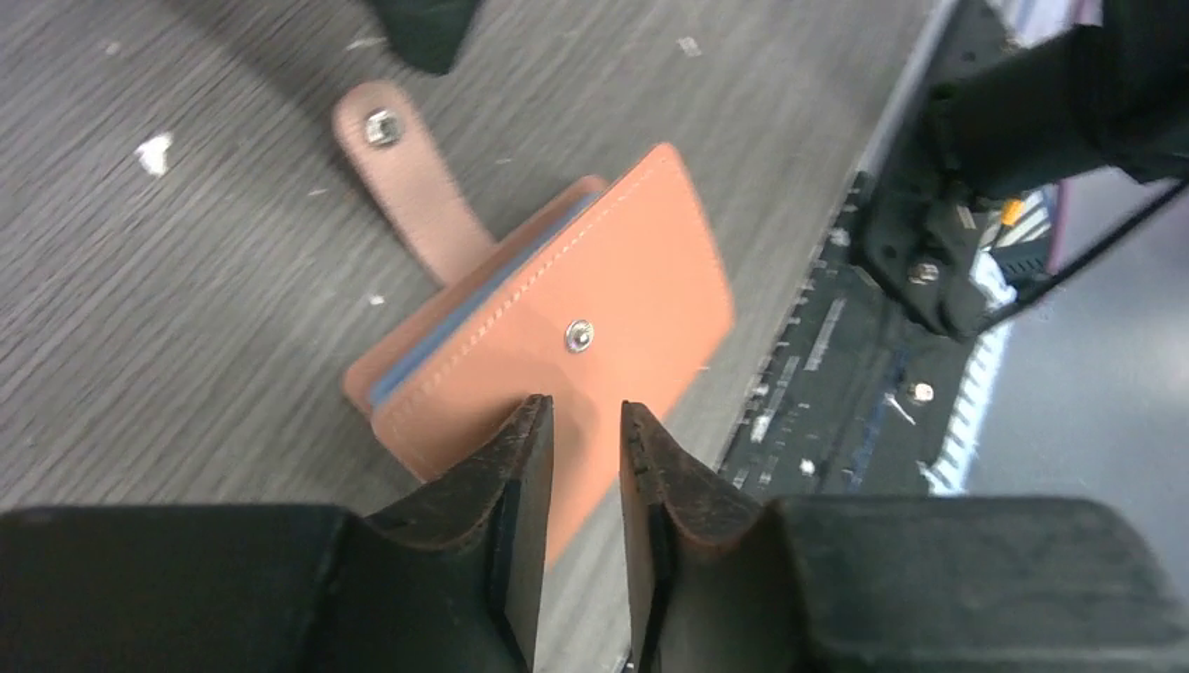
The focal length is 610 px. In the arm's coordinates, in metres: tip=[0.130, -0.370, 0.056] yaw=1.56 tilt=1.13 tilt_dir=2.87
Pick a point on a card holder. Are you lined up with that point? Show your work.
Card holder: pixel (588, 281)
Going straight down, the gripper lands at: (520, 421)
Gap right in the picture ≈ 0.004 m
Gap up in the picture ≈ 0.036 m
Picture right, in the arm's axes = (cos(yaw), sin(yaw)) = (cos(1.56), sin(1.56)) = (0.011, 1.000)
Picture up, in the arm's axes = (-sin(yaw), cos(yaw)) = (-1.000, 0.011)
Move = gap right * picture right + gap up * picture up = 0.004 * (0.011, 1.000) + 0.036 * (-1.000, 0.011) = (-0.036, 0.004) m
Goal = tip + move = (0.130, -0.370) + (-0.036, 0.004) = (0.094, -0.366) m
Length of the move = sqrt((-0.036)^2 + 0.004^2) = 0.036 m
Lined up (within 0.02 m)? 0.036 >= 0.02, so no
